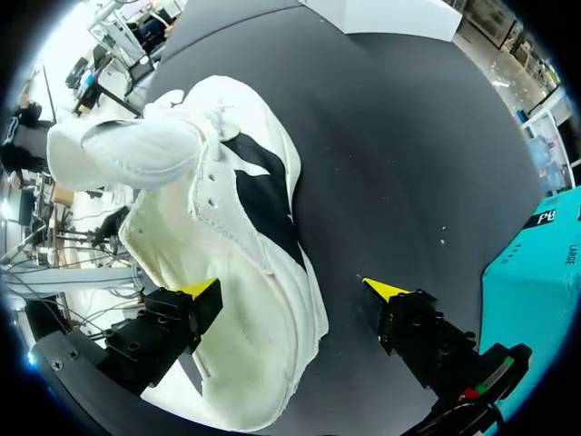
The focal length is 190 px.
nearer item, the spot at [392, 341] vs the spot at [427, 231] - the spot at [392, 341]
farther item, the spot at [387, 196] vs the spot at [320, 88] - the spot at [320, 88]
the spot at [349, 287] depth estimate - 0.158 meters
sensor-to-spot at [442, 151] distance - 0.159 meters
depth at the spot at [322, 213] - 0.171 meters
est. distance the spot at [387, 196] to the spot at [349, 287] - 0.090 meters
